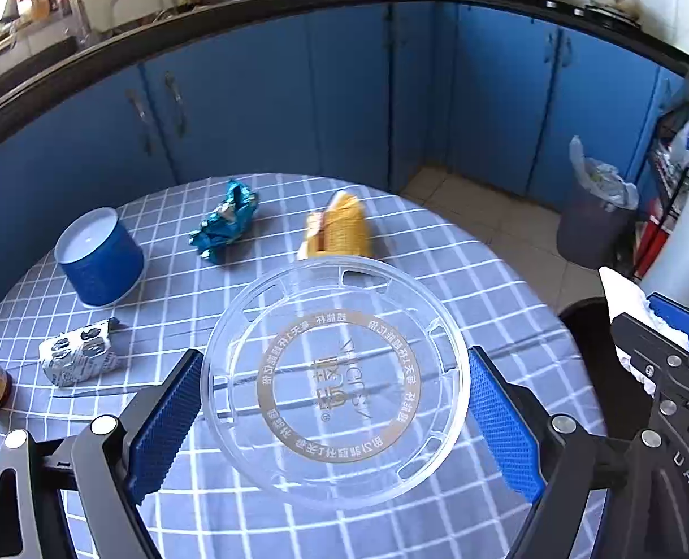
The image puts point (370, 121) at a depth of 0.952 m.
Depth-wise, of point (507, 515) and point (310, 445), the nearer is point (310, 445).
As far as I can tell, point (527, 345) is 0.219 m from the camera.
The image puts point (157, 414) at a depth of 0.076 m.
